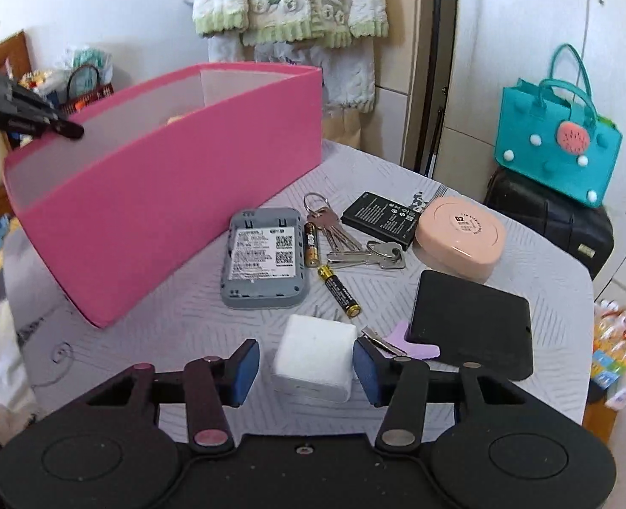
What's the straight distance from the spot at x=540, y=321 over to the grey router shell @ x=262, y=260, in mm? Number only. 225
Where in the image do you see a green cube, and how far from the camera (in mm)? Not found.
Is there a black battery pack in view? Yes.
Give an estimate of the distance between the spot at x=458, y=226 and the spot at x=477, y=140. Measure in mm. Number only. 753
Tell me the distance from the viewpoint to the spot at x=354, y=8. Measure in mm. Number only. 741
Where in the image do you see a white charger cube, and how far from the camera (in mm)? x=315, y=358, 159 millimetres
